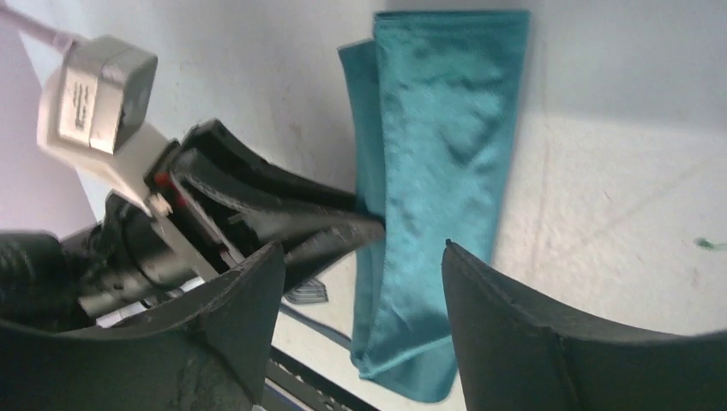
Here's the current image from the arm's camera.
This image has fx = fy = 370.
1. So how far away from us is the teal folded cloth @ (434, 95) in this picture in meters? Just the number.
0.182
